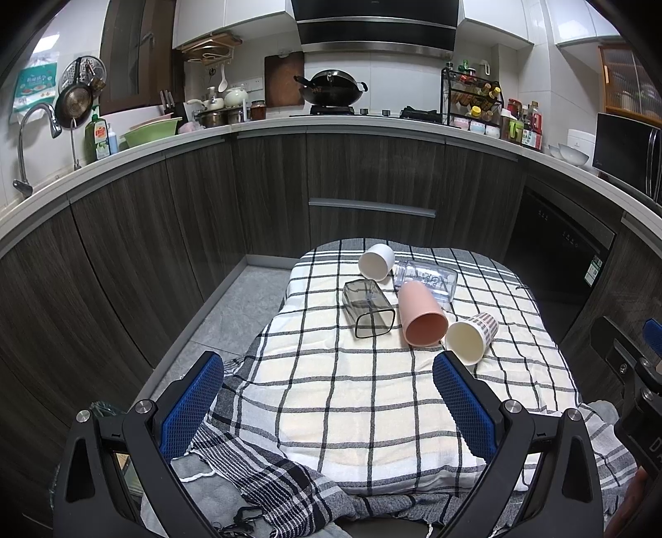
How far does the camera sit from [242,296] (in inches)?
50.07

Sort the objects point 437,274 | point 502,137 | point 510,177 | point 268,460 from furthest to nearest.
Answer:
1. point 502,137
2. point 510,177
3. point 437,274
4. point 268,460

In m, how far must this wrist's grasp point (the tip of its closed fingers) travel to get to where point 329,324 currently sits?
0.311

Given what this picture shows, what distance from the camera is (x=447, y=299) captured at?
46.0cm

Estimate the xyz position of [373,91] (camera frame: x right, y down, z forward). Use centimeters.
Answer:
(28.0, -116.4, 122.8)

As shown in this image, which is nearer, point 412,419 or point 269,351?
point 412,419

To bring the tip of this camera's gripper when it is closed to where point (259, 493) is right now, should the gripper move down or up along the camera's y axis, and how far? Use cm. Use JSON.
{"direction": "down", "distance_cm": 14.3}

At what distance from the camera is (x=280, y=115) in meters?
1.395

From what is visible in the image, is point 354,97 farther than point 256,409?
Yes

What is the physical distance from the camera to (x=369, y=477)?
227mm

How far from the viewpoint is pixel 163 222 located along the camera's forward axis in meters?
0.750

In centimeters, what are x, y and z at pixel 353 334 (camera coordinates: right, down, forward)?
(4.2, 9.0, 41.9)

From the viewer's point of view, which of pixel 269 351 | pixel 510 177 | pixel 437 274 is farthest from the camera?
pixel 510 177

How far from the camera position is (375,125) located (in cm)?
87.8

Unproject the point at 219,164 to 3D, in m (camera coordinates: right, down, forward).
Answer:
(-0.499, -0.537, 1.008)

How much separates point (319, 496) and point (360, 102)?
68.11 inches

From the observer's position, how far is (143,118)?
0.929m

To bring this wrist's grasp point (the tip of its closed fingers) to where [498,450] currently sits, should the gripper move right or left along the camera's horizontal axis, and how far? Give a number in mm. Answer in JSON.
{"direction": "right", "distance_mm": 47}

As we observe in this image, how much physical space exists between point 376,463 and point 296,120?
3.761 feet

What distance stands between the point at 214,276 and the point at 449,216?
45.12 inches

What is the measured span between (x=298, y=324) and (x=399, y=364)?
185 millimetres

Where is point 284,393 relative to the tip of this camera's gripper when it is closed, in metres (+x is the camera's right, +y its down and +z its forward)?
(-0.060, 0.119, 0.190)

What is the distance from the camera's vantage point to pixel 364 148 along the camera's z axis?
3.168ft

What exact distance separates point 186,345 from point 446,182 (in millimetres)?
1352

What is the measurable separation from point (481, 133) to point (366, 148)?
0.681 m

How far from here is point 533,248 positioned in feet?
2.546

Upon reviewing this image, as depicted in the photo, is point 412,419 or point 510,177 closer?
point 412,419
